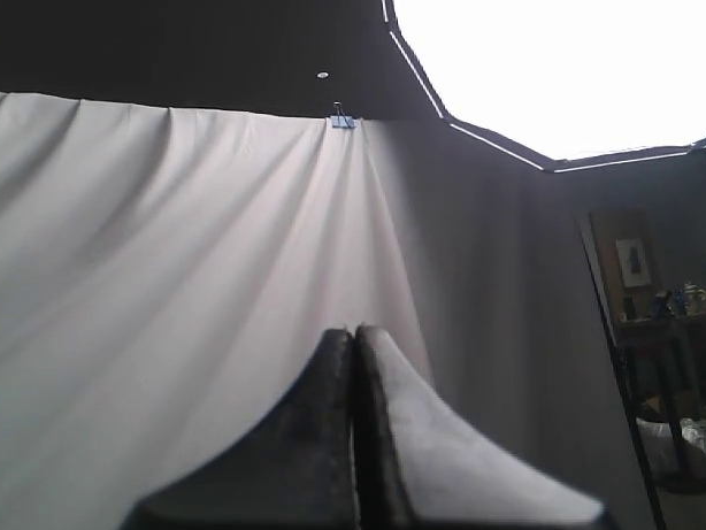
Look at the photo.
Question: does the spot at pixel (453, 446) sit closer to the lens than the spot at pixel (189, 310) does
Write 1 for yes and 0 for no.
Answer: 1

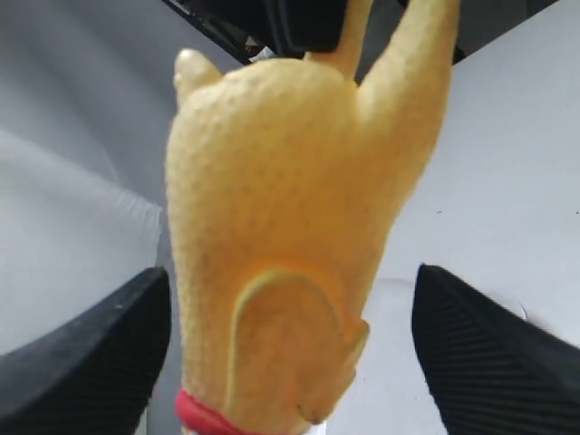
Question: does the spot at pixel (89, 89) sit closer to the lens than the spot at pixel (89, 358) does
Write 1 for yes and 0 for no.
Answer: 0

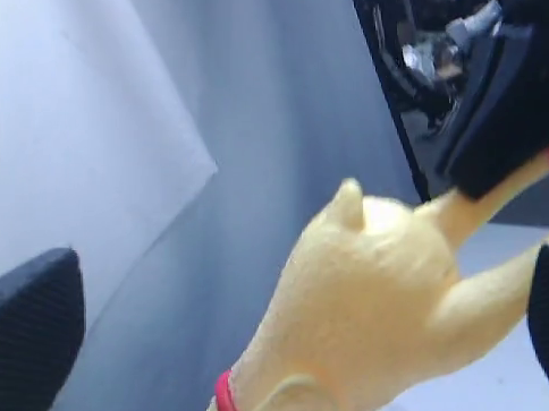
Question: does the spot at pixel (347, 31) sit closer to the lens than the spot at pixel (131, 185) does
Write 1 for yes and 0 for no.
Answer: 0

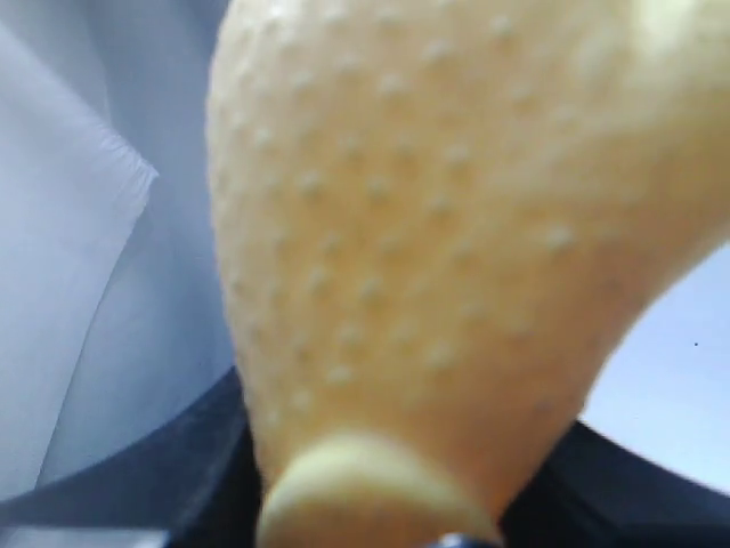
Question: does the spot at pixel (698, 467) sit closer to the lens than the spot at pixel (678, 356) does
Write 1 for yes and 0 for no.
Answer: 1

